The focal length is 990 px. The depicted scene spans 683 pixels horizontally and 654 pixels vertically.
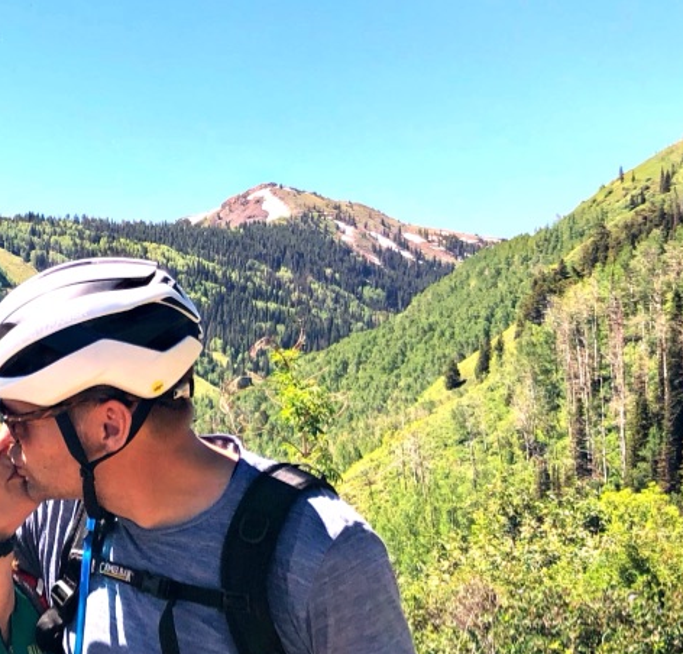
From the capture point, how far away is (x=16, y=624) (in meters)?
3.21

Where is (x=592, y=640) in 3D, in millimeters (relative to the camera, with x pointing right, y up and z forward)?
(3893, -4986, 16194)

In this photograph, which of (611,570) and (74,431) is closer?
(74,431)

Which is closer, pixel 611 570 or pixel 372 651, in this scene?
pixel 372 651

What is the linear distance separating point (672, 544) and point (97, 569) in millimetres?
21065

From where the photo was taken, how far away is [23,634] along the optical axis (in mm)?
3201

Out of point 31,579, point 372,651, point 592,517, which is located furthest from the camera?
point 592,517

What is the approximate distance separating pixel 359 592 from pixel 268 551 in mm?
258

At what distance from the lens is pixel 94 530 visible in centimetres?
301

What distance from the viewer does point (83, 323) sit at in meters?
2.82

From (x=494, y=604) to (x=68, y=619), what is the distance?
16432 millimetres

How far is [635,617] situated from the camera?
49.5 feet

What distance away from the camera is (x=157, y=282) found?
3037mm

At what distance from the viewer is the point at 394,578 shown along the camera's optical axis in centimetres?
258

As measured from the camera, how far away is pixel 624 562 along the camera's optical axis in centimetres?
2060

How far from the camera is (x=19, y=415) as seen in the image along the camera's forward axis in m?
2.91

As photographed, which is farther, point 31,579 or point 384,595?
point 31,579

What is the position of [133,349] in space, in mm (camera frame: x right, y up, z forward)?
(-601, -69, 2815)

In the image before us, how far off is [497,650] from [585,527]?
11928mm

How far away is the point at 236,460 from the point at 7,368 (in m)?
0.72

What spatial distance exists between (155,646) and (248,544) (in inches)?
18.5

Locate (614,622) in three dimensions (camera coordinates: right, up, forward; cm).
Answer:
(415, -462, 1595)

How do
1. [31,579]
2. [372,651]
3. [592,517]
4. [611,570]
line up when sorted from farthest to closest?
[592,517] > [611,570] > [31,579] > [372,651]
